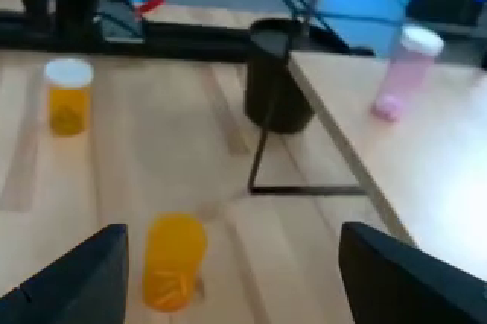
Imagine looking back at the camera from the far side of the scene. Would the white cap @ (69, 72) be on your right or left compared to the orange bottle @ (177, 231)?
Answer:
right
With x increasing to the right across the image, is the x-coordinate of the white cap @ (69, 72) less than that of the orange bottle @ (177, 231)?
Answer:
yes
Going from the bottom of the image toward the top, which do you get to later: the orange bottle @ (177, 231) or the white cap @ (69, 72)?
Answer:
the white cap
